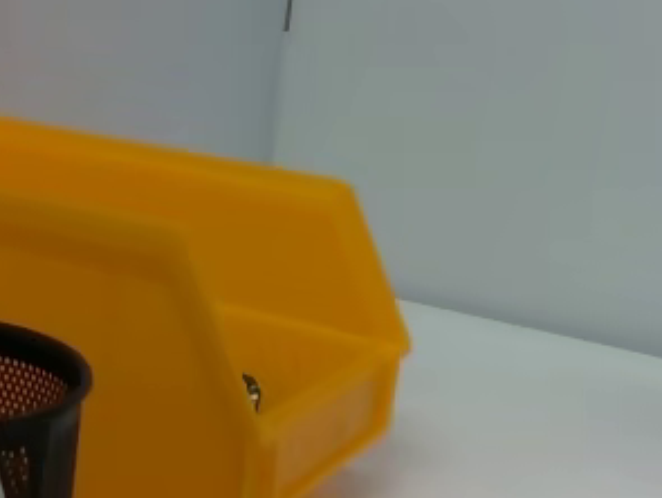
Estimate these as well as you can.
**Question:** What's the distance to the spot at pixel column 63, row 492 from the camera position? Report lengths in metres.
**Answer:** 0.322 m

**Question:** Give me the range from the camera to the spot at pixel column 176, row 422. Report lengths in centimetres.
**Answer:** 44.0 cm

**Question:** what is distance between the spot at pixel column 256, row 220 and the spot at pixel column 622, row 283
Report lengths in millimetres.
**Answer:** 353 mm

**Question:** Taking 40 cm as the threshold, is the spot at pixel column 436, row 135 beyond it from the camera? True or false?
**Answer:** true

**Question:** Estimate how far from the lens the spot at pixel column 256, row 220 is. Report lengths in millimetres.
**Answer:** 558 mm

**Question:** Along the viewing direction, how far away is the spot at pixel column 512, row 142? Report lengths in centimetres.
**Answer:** 85.0 cm

